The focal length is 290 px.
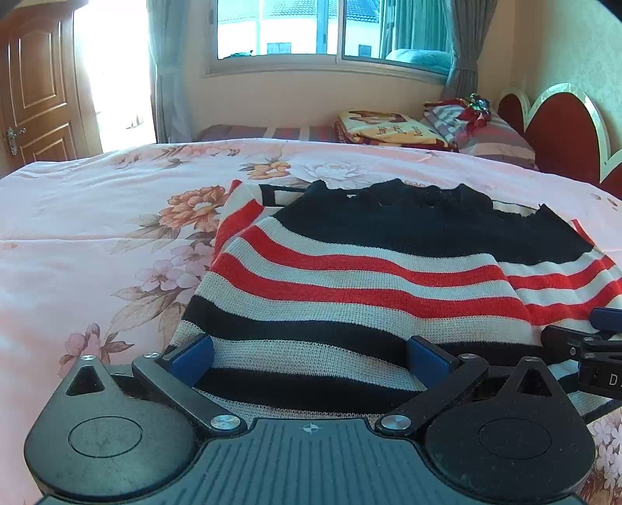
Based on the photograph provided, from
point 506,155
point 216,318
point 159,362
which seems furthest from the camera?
point 506,155

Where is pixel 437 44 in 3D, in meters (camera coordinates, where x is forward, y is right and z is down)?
(1.861, 1.139, -2.046)

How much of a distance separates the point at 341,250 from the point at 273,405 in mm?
124

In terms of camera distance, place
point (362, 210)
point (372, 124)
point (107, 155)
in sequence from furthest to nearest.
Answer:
1. point (372, 124)
2. point (107, 155)
3. point (362, 210)

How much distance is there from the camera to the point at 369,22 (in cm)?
152.8

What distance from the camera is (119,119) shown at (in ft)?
8.509

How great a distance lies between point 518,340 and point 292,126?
5.913ft

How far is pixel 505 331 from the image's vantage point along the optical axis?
0.473 feet

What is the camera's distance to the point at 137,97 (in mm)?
2447

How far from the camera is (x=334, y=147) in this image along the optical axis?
1.396ft

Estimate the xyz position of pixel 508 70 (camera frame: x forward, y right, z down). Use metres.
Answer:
(1.288, 1.344, -1.365)

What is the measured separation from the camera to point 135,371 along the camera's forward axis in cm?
8.2

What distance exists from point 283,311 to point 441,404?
10.8 cm

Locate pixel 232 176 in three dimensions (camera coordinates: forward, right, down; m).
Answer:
(0.350, -0.102, -0.120)

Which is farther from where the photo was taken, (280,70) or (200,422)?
(280,70)

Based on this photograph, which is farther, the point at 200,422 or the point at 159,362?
the point at 159,362

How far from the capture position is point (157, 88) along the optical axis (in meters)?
1.363

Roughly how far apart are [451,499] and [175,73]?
6.614ft

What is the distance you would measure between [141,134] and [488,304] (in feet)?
11.836

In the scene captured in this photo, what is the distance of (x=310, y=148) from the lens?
42.0cm

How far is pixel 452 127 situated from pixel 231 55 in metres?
1.448

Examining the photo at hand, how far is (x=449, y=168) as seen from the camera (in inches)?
15.73

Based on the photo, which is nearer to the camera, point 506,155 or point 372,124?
point 506,155
